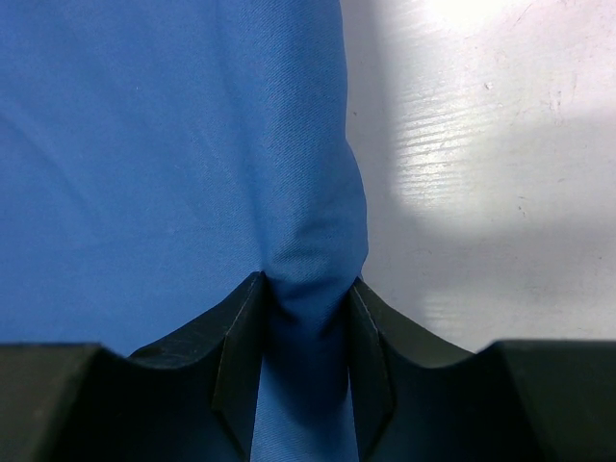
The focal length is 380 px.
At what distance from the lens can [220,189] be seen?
6.86 inches

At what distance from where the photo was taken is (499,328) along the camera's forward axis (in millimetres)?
171

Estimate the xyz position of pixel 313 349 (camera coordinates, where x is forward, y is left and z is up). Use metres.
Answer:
(0.132, -0.003, -0.042)

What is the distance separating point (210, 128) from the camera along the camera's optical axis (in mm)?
171

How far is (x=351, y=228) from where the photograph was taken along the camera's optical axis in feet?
0.45

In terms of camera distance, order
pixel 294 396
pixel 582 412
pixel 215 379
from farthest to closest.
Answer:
pixel 294 396, pixel 215 379, pixel 582 412

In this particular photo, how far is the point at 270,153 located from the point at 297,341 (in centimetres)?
6.5

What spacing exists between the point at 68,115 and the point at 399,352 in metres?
0.22

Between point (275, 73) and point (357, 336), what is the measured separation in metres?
0.09

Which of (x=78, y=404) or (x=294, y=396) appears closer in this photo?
(x=78, y=404)

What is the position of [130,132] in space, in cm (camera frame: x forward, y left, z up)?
(19.2, 8.9, 5.0)

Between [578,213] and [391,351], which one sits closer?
[391,351]

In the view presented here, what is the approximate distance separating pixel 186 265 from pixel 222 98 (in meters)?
0.08

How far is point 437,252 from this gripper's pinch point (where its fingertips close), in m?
0.07

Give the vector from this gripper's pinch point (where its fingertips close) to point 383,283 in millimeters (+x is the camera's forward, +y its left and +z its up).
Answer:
(39, -41, -8)

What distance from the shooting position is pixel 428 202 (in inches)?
6.85

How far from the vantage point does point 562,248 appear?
156 mm

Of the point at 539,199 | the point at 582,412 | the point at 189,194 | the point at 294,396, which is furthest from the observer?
the point at 189,194

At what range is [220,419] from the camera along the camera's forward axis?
7.6 centimetres

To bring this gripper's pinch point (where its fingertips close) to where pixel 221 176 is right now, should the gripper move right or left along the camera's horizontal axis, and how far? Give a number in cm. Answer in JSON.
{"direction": "left", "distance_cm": 3.5}

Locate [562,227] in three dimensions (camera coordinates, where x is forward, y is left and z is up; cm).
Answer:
(15.5, -10.6, 0.1)

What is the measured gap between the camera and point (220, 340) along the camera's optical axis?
82mm

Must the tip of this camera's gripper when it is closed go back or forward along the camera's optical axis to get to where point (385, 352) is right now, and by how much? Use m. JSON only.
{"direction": "back", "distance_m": 0.074}

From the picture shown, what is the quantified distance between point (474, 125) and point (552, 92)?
31 mm

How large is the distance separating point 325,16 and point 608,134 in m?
0.12

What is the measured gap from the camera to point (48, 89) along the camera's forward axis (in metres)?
0.20

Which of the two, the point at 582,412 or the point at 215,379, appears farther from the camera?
the point at 215,379
